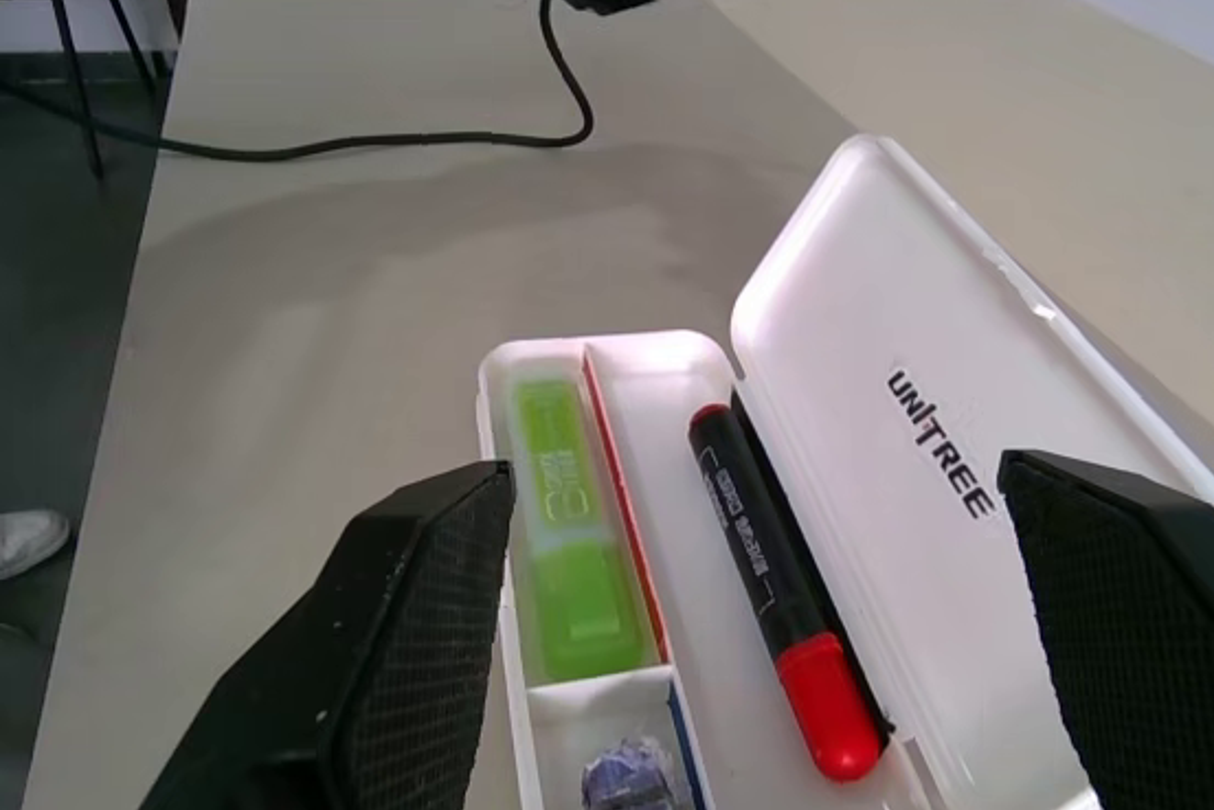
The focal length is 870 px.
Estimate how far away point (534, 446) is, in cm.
26.8
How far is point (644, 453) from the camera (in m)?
0.287
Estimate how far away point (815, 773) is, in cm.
21.2
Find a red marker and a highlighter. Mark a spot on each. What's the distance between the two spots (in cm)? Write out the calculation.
Red marker: at (769, 567), depth ≈ 23.7 cm
Highlighter: at (567, 545), depth ≈ 24.1 cm
Offset in the image plane ≈ 5.6 cm
Depth offset = 24.1 - 23.7 = 0.4 cm
Straight-line distance = √(offset in the image plane² + depth offset²) = √(5.6² + 0.4²) = 5.6 cm
